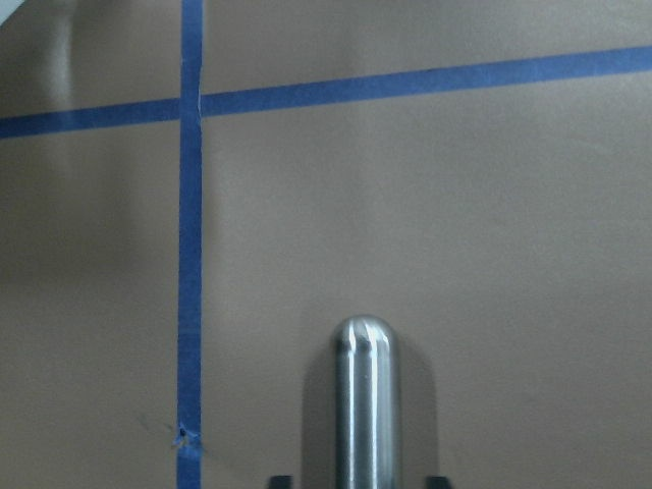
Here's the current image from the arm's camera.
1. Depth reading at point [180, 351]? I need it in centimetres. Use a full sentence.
In this image, the depth of point [180, 351] is roughly 18.5 cm.
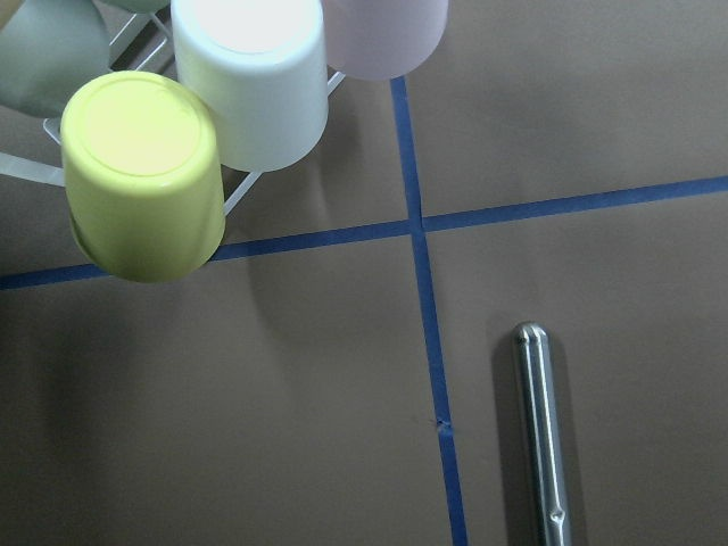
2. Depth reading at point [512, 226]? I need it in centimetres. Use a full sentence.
In this image, the depth of point [512, 226] is roughly 34.3 cm.
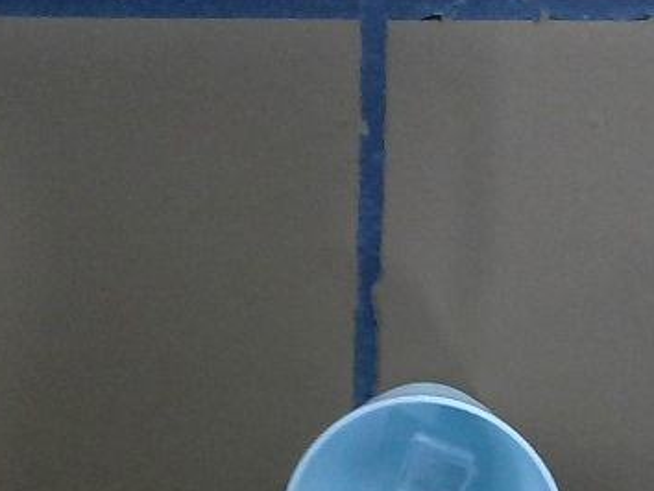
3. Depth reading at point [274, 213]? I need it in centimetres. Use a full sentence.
In this image, the depth of point [274, 213] is roughly 31.5 cm.
